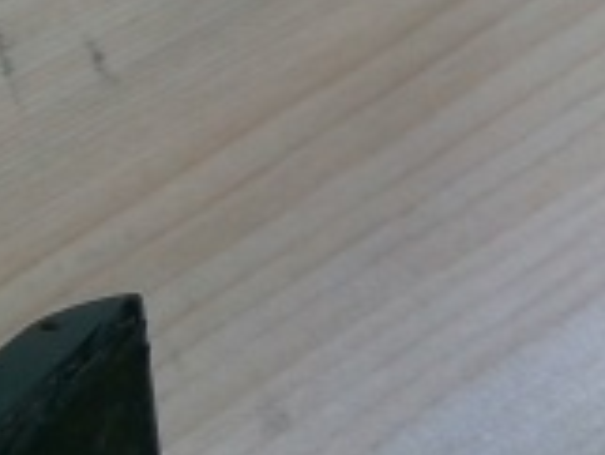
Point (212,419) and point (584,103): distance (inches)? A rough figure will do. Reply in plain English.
I'd say 4 inches.

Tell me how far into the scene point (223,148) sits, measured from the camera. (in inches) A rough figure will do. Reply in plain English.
7 inches from the camera.

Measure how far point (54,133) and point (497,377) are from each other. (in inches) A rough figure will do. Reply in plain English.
Looks like 5 inches.

